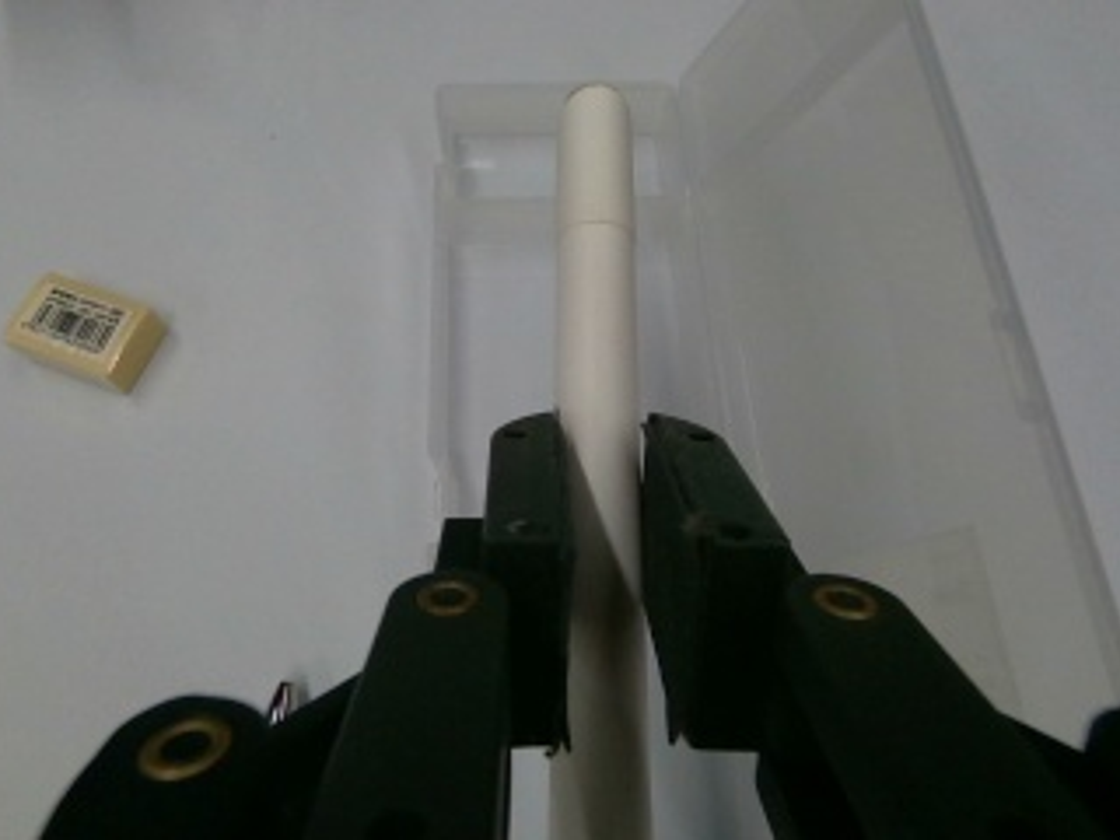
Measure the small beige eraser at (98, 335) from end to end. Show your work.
Actual span: about 3.5 cm
Edge pixels: (22, 305), (149, 355)
Span in pixels = sqrt((149 - 22)^2 + (355 - 305)^2) = 136 px
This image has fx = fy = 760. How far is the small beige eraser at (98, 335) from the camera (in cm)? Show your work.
Depth = focal length * actual span / span in pixels = 760 * 3.5 / 136 = 19.6 cm
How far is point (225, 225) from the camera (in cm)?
22.9
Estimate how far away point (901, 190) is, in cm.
14.8
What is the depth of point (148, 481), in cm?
19.8
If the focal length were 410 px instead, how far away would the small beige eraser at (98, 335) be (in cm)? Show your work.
Depth = focal length * actual span / span in pixels = 410 * 3.5 / 136 = 10.6 cm
